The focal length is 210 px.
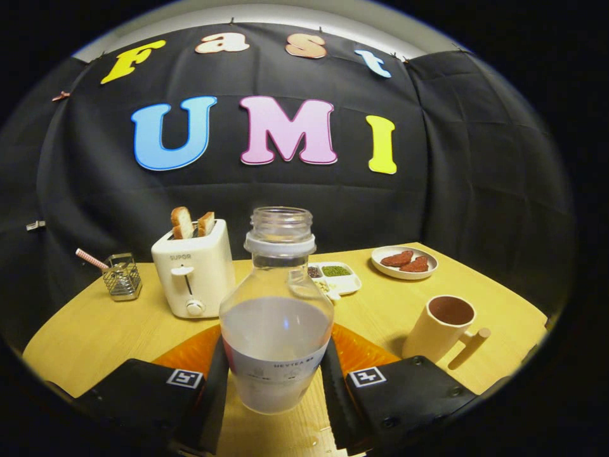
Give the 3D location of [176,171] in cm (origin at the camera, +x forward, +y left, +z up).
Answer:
(55.6, 40.4, 21.8)

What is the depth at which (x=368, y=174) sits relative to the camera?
806mm

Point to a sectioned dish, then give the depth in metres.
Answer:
(334, 278), 0.476 metres

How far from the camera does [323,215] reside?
0.764 metres

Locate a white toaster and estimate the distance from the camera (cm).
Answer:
(193, 272), 27.0 cm

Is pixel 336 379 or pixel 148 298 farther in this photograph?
pixel 148 298

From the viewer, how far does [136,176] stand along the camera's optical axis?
50.3 centimetres

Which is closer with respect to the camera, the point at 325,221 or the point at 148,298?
the point at 148,298

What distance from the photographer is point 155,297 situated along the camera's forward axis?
340 millimetres

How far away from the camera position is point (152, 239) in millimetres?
562

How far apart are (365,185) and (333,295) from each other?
0.573 m

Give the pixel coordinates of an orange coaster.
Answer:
(358, 352)

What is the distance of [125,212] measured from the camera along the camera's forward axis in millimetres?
505

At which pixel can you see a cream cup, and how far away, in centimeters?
(441, 327), 18.5 centimeters

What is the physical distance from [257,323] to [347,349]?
0.055 meters

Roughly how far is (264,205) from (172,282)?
459 millimetres

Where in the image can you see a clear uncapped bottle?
[276,318]

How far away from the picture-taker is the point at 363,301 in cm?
39.4

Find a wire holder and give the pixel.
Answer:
(122,277)

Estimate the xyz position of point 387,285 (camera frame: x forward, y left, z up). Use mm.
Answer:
(459, -206, -153)

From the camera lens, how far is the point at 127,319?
245mm

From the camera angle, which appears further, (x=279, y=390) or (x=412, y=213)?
(x=412, y=213)

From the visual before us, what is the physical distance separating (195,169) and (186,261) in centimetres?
45.2
